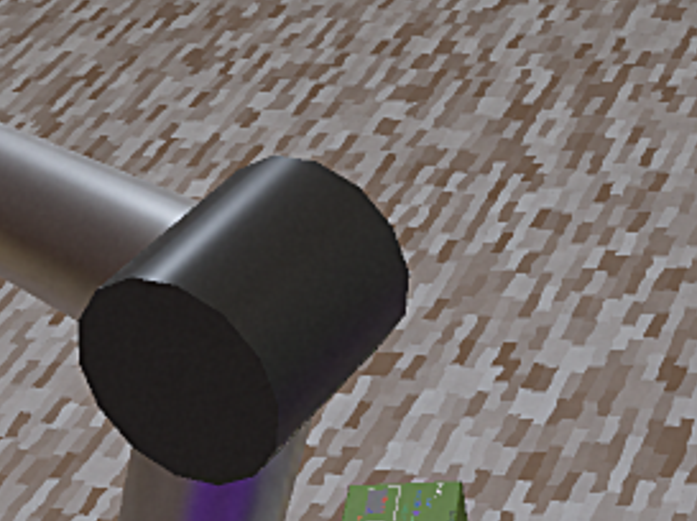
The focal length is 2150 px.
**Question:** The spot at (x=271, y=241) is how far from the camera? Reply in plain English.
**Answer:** Close to 0.55 m.

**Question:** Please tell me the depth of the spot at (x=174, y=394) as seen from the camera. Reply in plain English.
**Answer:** About 0.55 m.

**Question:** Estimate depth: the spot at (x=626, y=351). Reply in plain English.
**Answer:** About 2.50 m.

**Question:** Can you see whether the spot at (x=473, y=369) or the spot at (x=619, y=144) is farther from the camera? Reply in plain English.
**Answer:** The spot at (x=619, y=144) lies farther out.

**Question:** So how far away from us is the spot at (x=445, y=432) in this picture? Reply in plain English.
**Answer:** The spot at (x=445, y=432) sits about 2.41 m away.

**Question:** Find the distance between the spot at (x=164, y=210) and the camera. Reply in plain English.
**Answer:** I'd say 0.60 m.

